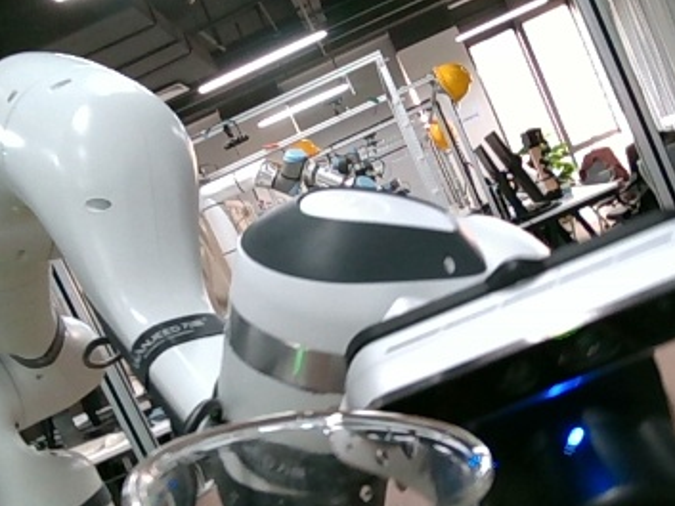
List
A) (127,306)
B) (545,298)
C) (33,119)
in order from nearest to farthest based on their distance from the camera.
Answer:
(545,298)
(127,306)
(33,119)

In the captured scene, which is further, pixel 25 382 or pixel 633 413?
pixel 25 382

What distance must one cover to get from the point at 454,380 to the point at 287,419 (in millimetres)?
57

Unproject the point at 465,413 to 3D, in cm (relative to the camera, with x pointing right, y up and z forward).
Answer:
(3.4, -4.2, 19.0)

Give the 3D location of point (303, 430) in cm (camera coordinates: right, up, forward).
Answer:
(-0.6, -3.2, 13.3)

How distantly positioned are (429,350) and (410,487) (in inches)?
2.69

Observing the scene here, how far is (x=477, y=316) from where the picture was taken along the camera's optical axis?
0.640 feet

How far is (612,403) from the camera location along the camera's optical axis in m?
0.20

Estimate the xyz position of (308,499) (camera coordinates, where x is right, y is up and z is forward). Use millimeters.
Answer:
(-5, -44, 131)

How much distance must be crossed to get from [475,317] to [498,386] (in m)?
0.02

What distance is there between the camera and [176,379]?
0.41 meters

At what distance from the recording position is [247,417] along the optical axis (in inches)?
12.57

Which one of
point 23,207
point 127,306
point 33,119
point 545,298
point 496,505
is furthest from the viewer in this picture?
point 23,207

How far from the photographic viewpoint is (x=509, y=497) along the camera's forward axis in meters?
0.20

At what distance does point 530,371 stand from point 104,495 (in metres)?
0.78

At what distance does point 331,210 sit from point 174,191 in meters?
0.21

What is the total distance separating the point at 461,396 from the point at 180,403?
0.817 feet

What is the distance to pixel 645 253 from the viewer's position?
18.6 cm

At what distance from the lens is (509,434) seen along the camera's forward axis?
0.20m

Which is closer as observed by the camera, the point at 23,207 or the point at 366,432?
the point at 366,432

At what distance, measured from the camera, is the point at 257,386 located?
11.78 inches

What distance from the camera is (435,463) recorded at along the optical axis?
0.12 m

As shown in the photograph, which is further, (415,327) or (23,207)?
(23,207)
